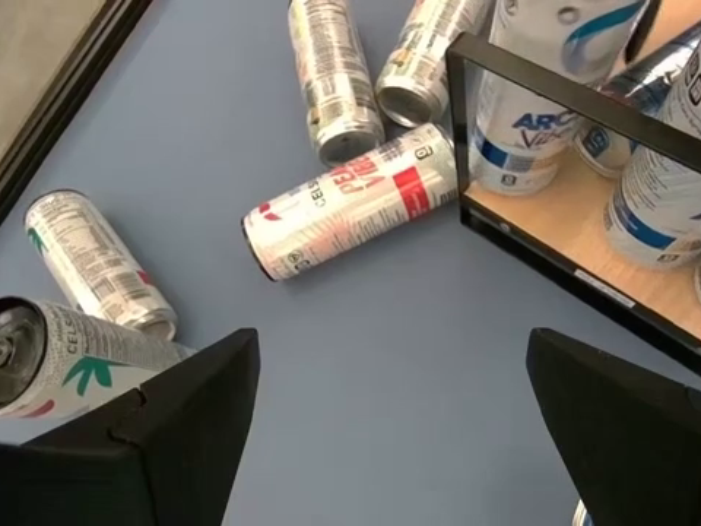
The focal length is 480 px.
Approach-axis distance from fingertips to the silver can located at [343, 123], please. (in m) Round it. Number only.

0.26

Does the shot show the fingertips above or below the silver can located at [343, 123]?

below

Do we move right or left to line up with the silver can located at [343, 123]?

left

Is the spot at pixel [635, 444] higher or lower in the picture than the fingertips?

lower

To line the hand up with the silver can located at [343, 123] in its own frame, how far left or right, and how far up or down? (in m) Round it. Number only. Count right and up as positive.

[-0.02, 0.04]

